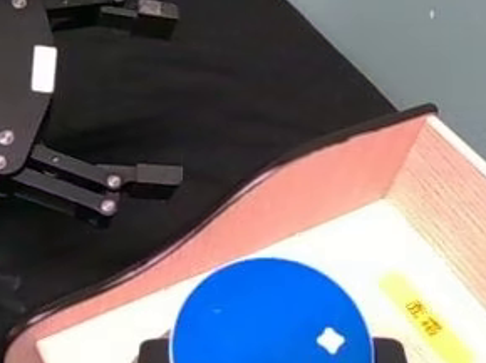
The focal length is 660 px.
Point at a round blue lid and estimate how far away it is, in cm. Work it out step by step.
Pixel: (272, 358)
Endpoints: (171, 352), (372, 352)
Size in pixels = 372 - 171 = 201 px
Actual size ≈ 4.5 cm
Distance = focal length × actual size / size in pixels = 660 × 4.5 / 201 = 14.8 cm
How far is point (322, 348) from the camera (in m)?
0.15
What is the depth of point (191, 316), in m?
0.15
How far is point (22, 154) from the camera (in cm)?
23.8
